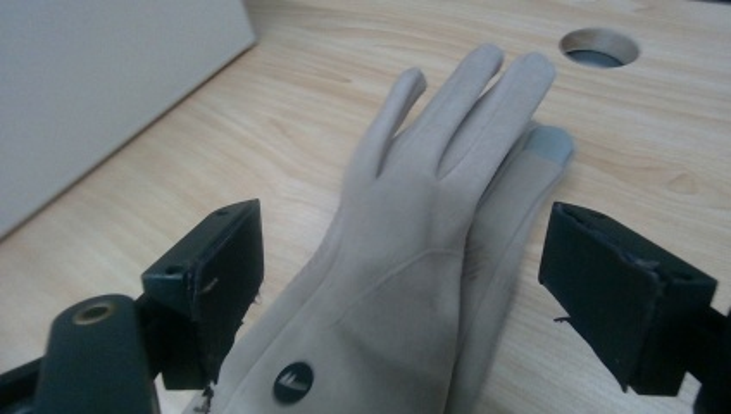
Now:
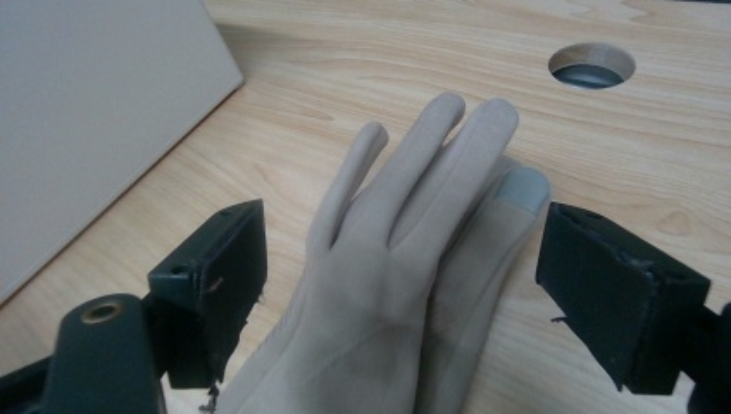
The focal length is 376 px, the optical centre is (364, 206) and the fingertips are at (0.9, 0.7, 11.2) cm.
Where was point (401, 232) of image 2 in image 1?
[448, 165]
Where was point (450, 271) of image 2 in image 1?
[485, 212]
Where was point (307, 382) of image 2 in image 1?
[353, 304]
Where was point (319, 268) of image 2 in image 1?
[366, 195]
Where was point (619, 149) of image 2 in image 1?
[629, 120]
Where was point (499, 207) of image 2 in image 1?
[528, 158]
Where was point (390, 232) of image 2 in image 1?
[439, 162]
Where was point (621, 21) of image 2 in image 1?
[623, 12]
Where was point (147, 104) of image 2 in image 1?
[160, 50]
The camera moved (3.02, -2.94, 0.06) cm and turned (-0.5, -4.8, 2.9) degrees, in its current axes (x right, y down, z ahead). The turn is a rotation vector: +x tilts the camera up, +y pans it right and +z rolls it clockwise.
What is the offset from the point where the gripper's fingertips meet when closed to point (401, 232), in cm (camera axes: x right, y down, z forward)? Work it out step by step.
Same point in image 1: (448, 165)
Lens distortion: small
With the camera's turn undone = (448, 165) rotated by (0.5, 4.8, -2.9) degrees = (480, 156)
Disparity in x = 480 - 401 = 79 px
Pixels from centre = 480 - 364 = 116 px
Depth = (focal length * move right - pixels from centre * move ahead) / disparity = (376 * 3.02 - 116 * 0.06) / 79 = (1135.52 - 6.96) / 79 = 1128.56 / 79 = 14.3 cm
Right of the camera = (x - centre x) * depth / focal length = (401 - 364) * 14.3 / 376 = 1.4 cm
Down from the camera = (y - centre y) * depth / focal length = (232 - 206) * 14.3 / 376 = 1.0 cm
Offset = (right, down, depth) - fingertips = (1.4, 1.0, 14.3) - (0.9, 0.7, 11.2) = (0.5, 0.3, 3.1) cm
Would the fingertips close on that exact spot? no
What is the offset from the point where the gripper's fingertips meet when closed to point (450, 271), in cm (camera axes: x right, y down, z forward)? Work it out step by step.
Same point in image 1: (485, 212)
Lens distortion: small
With the camera's turn undone = (485, 212) rotated by (0.5, 4.8, -2.9) degrees = (521, 202)
Disparity in x = 521 - 450 = 71 px
Pixels from centre = 521 - 364 = 157 px
Depth = (focal length * move right - pixels from centre * move ahead) / disparity = (376 * 3.02 - 157 * 0.06) / 71 = (1135.52 - 9.42) / 71 = 1126.1 / 71 = 15.9 cm
Right of the camera = (x - centre x) * depth / focal length = (450 - 364) * 15.9 / 376 = 3.6 cm
Down from the camera = (y - centre y) * depth / focal length = (271 - 206) * 15.9 / 376 = 2.7 cm
Offset = (right, down, depth) - fingertips = (3.6, 2.7, 15.9) - (0.9, 0.7, 11.2) = (2.7, 2.0, 4.7) cm
Would the fingertips close on that exact spot? no
